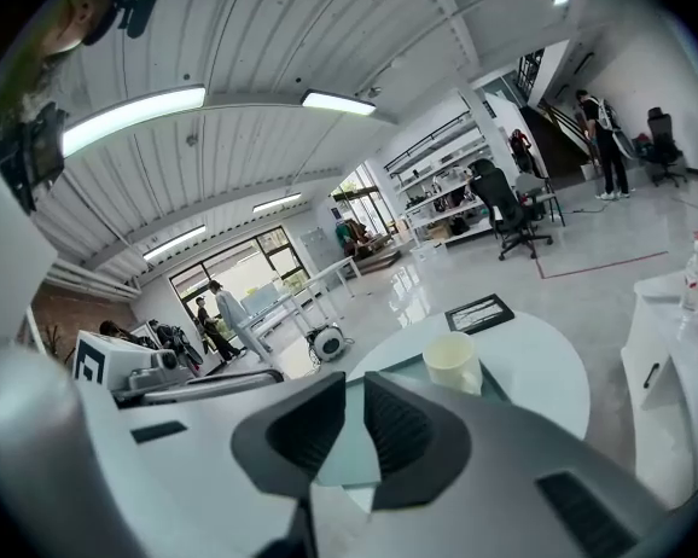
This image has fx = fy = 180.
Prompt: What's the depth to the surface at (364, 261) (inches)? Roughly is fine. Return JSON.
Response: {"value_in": 203}

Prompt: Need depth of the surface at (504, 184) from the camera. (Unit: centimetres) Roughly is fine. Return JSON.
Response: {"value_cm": 133}

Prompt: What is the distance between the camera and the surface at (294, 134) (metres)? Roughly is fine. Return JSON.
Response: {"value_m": 2.37}

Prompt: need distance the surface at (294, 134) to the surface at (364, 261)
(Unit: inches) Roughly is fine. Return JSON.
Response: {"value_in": 139}

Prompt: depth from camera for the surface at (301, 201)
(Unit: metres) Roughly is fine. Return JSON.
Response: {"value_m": 5.18}

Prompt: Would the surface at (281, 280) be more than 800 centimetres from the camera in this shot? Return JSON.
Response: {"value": false}

